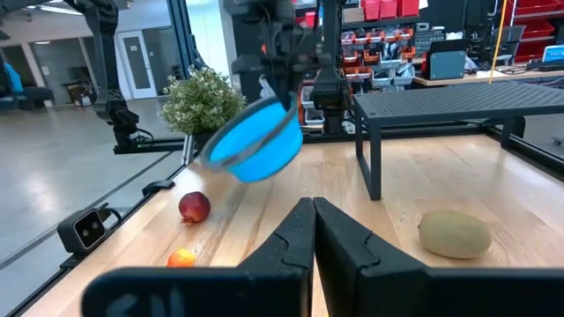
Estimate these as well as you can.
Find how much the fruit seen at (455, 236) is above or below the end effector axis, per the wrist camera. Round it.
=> down: 0.13 meters
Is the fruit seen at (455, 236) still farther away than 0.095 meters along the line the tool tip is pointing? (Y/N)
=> Y
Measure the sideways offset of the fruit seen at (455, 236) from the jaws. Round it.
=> right: 0.18 meters
